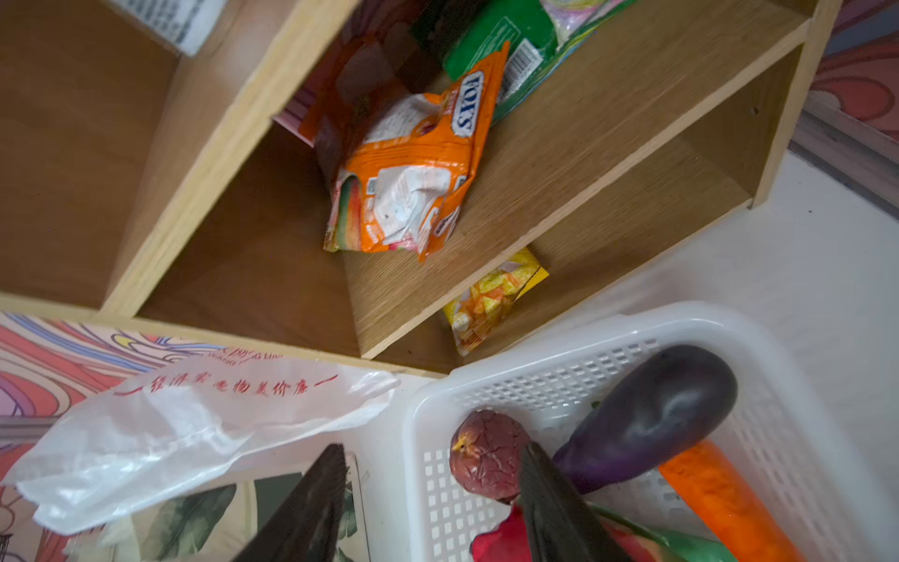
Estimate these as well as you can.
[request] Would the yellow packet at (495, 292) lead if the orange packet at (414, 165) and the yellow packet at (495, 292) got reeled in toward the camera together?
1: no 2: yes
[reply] 1
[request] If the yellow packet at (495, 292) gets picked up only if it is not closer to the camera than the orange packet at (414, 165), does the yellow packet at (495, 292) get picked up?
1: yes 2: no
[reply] 1
